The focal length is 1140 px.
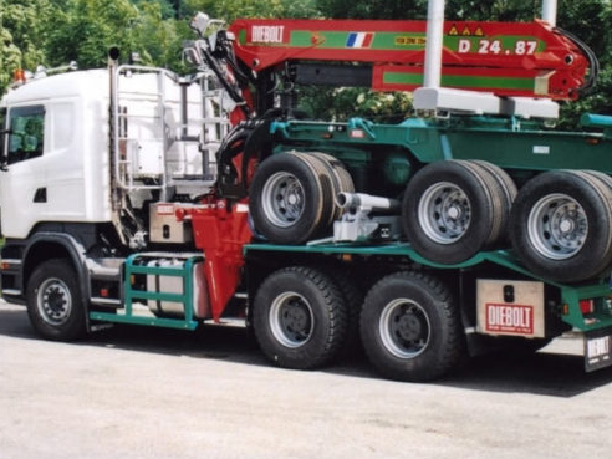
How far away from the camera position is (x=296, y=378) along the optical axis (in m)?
11.0

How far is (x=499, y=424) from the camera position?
883cm

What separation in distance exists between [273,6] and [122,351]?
137ft

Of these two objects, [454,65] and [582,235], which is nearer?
[582,235]

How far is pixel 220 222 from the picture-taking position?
12574 millimetres

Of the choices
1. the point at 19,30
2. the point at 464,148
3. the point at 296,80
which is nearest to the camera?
the point at 464,148

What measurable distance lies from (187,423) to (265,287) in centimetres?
299

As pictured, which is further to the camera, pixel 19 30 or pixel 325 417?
pixel 19 30

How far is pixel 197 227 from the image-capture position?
503 inches

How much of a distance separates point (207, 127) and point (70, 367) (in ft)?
12.2

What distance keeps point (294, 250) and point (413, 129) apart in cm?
169

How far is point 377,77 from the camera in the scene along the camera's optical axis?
40.3ft

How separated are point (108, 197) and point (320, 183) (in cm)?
331

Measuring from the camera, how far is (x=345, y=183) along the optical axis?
11.3 meters

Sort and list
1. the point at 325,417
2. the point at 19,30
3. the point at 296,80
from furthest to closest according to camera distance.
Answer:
the point at 19,30 → the point at 296,80 → the point at 325,417

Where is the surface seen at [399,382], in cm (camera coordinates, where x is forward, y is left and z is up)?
(1076, -88, -143)

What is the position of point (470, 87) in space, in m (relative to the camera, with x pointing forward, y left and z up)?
(11.71, -1.70, 1.46)

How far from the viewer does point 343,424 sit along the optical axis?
8837mm

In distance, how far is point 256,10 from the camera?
175ft

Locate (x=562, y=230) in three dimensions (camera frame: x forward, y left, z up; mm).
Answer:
(9849, -2223, -11)

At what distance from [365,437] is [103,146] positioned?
6153mm

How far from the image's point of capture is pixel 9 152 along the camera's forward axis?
14163 mm

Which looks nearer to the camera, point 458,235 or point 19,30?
point 458,235
